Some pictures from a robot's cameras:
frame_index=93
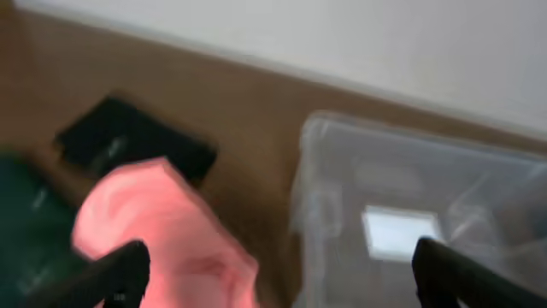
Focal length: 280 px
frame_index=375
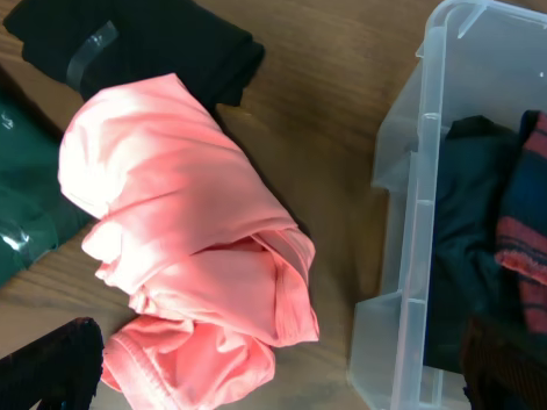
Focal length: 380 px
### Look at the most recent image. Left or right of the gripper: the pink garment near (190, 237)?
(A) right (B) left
B

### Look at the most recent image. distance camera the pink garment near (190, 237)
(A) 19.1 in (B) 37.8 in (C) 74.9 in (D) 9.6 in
D

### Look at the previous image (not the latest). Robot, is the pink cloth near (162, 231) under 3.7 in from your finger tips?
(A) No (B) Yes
A

